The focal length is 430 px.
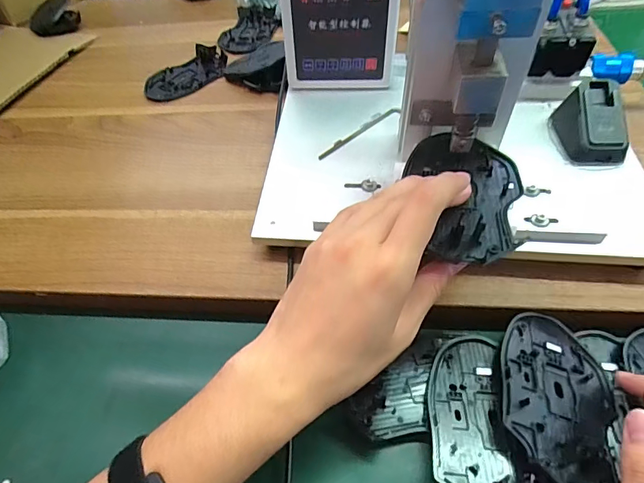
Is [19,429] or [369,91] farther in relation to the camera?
[369,91]

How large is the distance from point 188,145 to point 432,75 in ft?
0.89

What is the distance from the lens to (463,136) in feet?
0.98

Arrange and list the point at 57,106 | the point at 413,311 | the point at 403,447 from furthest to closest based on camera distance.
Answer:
the point at 57,106 → the point at 403,447 → the point at 413,311

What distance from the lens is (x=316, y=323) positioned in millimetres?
236

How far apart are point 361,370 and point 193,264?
0.18 meters

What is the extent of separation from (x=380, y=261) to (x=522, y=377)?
5.21 inches

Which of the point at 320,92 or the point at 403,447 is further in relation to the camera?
the point at 320,92

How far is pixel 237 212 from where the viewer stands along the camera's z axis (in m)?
0.39

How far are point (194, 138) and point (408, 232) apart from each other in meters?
0.32

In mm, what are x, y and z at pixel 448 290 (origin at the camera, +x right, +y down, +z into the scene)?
(92, 36, 325)

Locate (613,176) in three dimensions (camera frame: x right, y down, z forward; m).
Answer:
(0.227, -0.051, 0.361)

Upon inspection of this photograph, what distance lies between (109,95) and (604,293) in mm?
553

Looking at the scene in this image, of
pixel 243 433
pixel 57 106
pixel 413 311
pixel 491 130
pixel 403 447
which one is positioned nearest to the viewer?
pixel 243 433

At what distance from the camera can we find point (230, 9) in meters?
0.67

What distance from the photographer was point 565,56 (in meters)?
0.39

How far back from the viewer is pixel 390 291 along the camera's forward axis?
0.23 meters

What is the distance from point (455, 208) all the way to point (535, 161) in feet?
0.45

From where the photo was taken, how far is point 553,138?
0.39 m

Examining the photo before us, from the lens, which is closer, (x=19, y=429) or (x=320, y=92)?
(x=19, y=429)

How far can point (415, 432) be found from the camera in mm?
285

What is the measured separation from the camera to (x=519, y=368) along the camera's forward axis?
0.940 ft

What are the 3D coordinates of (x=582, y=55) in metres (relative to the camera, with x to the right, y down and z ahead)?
(0.222, -0.161, 0.391)
